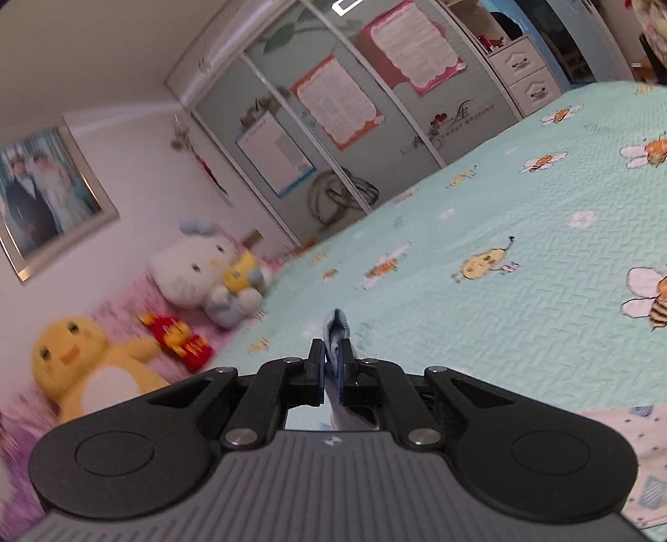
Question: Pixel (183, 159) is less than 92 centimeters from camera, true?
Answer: no

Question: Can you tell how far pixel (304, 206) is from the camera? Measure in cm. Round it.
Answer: 252 centimeters

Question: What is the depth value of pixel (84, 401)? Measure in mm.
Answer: 707 millimeters

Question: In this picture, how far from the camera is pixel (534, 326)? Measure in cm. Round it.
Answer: 34 centimeters

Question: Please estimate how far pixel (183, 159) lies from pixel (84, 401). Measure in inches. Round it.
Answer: 75 inches

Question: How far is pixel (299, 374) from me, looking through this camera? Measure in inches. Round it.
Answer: 4 inches

